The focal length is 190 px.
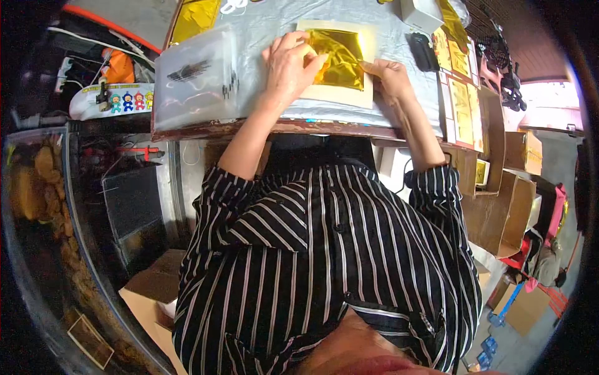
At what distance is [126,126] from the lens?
786mm

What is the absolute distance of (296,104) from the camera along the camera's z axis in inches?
14.24

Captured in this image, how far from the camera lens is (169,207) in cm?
102.8

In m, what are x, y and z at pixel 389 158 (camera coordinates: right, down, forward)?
(0.539, -0.161, 1.007)

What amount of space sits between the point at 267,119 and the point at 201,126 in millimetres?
180

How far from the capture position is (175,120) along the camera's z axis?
0.361 m

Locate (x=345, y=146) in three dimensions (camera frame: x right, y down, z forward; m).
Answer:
(0.144, -0.116, 0.536)

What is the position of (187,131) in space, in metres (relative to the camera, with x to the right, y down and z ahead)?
(-0.243, -0.124, 0.370)

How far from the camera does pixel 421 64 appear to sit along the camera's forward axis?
1.037ft

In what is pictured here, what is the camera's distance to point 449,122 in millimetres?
326

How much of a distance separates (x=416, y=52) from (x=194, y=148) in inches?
46.88

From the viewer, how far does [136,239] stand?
2.283 ft

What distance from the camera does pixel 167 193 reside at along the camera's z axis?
3.288 ft

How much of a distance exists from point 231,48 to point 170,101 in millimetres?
187

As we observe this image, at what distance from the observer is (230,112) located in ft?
1.193

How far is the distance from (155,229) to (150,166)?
41.6cm
